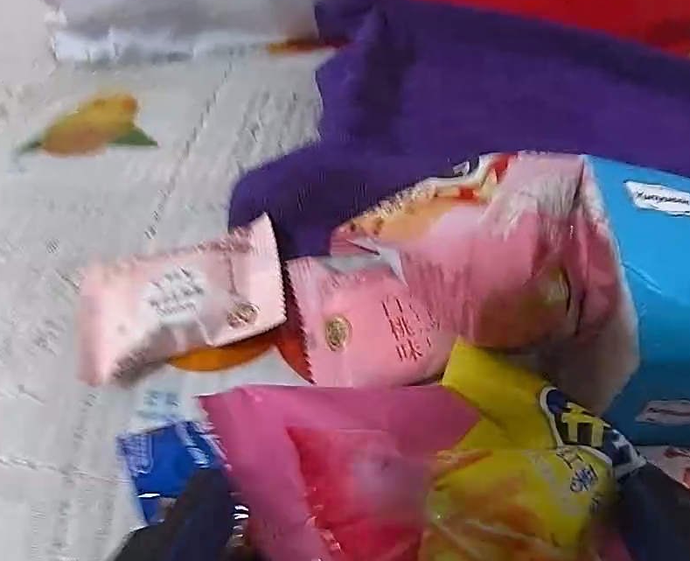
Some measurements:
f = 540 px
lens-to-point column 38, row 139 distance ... 0.264 m
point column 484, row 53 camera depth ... 0.324 m
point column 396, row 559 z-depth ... 0.089 m
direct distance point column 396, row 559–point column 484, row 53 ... 0.320 m
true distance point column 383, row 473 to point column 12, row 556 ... 0.123 m
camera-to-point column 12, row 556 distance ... 0.125 m
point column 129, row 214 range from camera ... 0.222 m
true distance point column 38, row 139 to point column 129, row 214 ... 0.105 m
